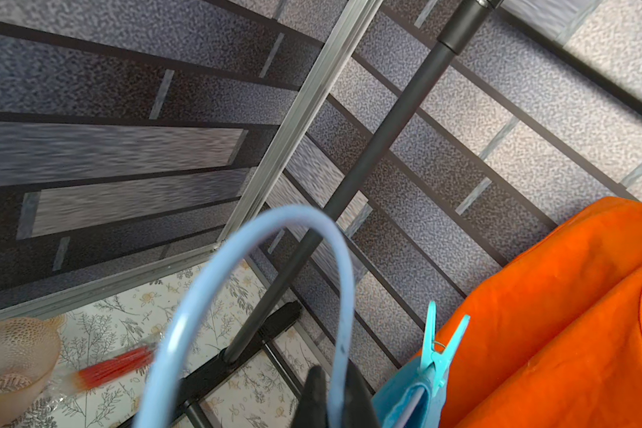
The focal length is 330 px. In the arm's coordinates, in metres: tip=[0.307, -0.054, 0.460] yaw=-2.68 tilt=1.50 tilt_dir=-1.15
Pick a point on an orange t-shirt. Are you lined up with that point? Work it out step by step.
Orange t-shirt: pixel (576, 407)
Where the gripper would land, going straight down: (329, 378)
Error right in the picture ≈ 0.312 m
Error up in the picture ≈ 0.108 m, ignoring height (the point only appears below the landing spot because of the viewpoint)
Picture right, in the arm's axes = (cos(yaw), sin(yaw)) = (cos(-2.68), sin(-2.68)) = (-0.895, -0.445)
Picture up, in the arm's axes = (-sin(yaw), cos(yaw)) = (0.445, -0.895)
Move = error right × picture right + error up × picture up = 0.312 × (-0.895, -0.445) + 0.108 × (0.445, -0.895) = (-0.231, -0.235) m
Target = tip + move = (0.307, -0.054) + (-0.231, -0.235) = (0.076, -0.289) m
Length of the move = √((-0.231)² + (-0.235)²) = 0.330 m
Lined up (within 0.02 m)? 0.330 ≥ 0.02, so no
